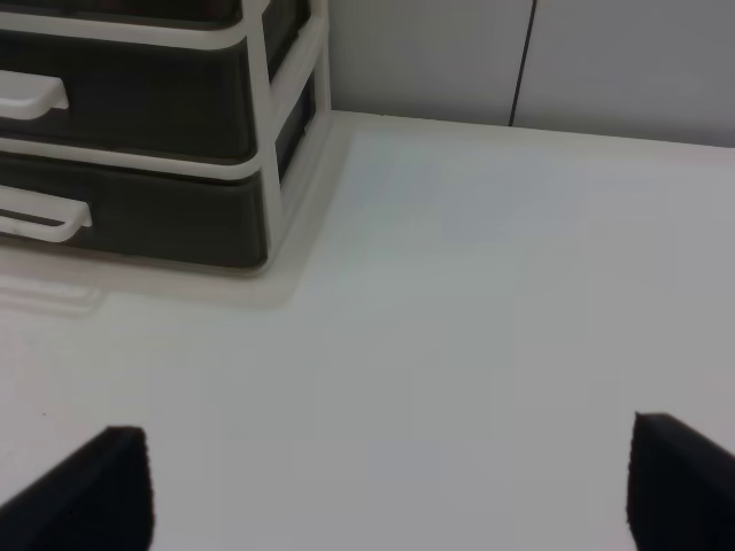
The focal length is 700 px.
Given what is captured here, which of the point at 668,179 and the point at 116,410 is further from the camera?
the point at 668,179

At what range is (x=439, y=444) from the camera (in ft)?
1.388

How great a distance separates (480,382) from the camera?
1.491ft

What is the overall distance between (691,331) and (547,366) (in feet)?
0.369

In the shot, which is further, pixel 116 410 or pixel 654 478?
pixel 116 410

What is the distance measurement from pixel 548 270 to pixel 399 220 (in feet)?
0.402

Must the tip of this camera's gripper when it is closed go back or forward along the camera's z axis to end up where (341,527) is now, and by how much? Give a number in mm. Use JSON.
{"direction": "forward", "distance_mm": 267}

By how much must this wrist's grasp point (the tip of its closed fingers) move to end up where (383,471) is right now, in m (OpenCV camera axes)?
(0.005, 0.084, 0.290)

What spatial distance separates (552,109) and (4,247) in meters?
0.489

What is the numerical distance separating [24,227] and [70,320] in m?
0.067

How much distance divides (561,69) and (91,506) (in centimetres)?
62.6

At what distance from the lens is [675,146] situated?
0.642 meters

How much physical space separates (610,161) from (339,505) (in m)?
0.398

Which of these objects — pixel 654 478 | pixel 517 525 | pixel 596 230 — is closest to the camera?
pixel 654 478

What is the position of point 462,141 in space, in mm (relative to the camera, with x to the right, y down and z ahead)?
(84, -123, 638)

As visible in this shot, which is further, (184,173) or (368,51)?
(368,51)

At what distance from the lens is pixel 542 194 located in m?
0.589

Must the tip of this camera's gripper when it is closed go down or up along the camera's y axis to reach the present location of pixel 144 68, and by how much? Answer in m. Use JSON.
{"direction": "up", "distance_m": 0.150}

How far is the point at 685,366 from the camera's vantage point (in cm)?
47.2

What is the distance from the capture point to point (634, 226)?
22.26 inches

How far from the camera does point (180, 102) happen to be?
42.1 centimetres

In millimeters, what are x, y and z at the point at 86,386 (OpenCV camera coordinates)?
(-176, 68, 438)

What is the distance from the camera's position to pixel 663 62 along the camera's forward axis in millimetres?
625

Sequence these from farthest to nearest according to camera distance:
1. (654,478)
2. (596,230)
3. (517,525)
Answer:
(596,230) → (517,525) → (654,478)

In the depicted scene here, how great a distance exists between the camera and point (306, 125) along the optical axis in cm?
61.8

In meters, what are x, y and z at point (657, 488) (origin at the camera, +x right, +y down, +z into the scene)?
(0.044, 0.032, 0.108)

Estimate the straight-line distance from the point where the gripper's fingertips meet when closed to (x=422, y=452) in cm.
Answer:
31.0
